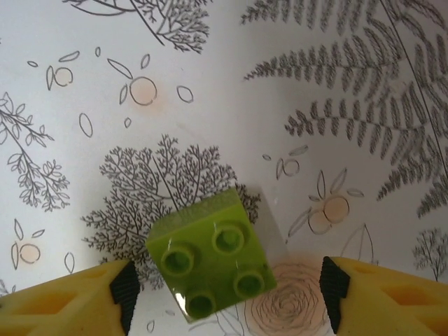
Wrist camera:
Question: In this image, is the green lego at [213, 262] narrower than 2 inches?
Answer: yep

Question: Depth of the table at [294, 77] from the viewer in inches? Leave out the unit.
Answer: 3.7

